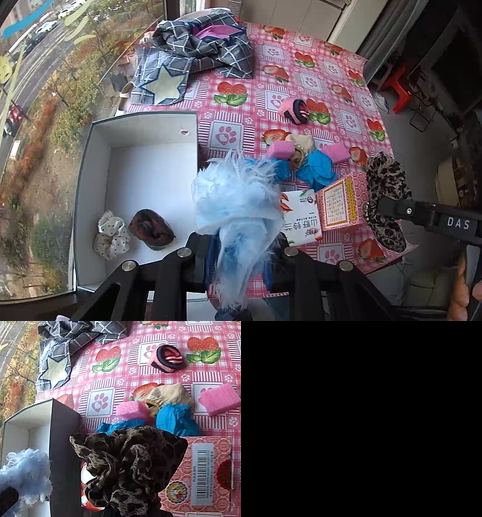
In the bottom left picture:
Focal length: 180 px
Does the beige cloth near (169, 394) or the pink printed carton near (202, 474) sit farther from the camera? beige cloth
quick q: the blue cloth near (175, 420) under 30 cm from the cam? yes
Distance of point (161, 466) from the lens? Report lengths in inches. 4.4
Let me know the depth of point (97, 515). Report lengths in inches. 3.4
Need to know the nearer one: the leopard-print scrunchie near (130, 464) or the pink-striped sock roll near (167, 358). leopard-print scrunchie
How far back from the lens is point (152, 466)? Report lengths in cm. 10.7
